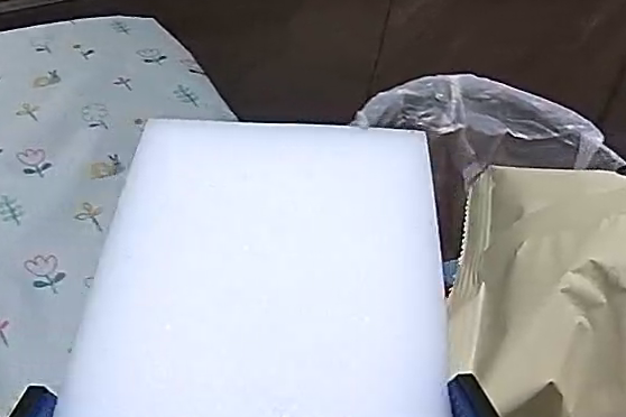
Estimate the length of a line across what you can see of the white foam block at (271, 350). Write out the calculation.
Physical size ≈ 6.6 cm
Edges: (77, 339), (445, 360)
Apparent size = √((445 − 77)² + (360 − 339)²) = 369 px
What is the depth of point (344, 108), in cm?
70.7
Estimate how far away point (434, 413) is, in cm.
10.8
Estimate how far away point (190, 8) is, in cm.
53.8
